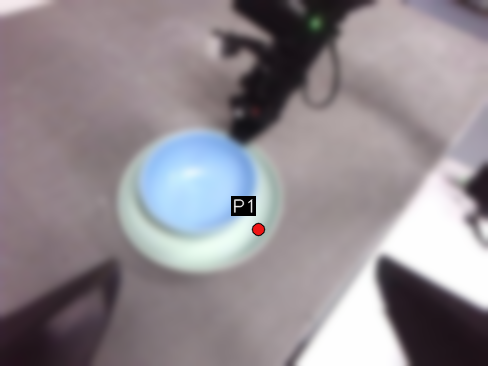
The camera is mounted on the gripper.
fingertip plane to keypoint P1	29 cm
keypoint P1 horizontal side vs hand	right
